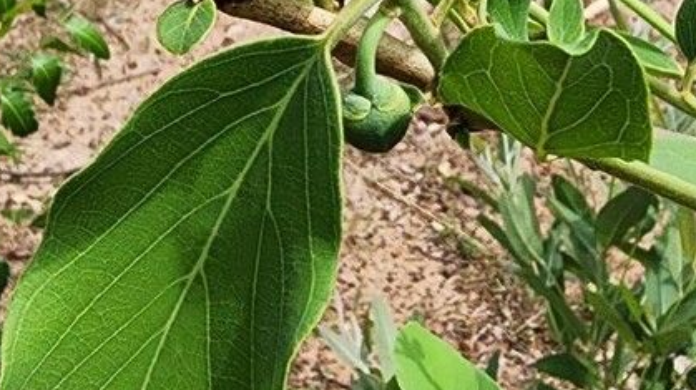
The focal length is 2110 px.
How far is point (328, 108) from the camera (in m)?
0.456
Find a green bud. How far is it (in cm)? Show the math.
Location: (377, 117)
Opposite edges: (354, 146), (402, 88)
Apparent span = sqrt((402 - 354)^2 + (146 - 88)^2) = 75 px
Real span ≈ 1.7 cm
Distance from the camera = focal length * real span / apparent span = 2110 * 1.7 / 75 = 47.8 cm
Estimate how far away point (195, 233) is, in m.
0.461
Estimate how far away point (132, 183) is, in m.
0.460
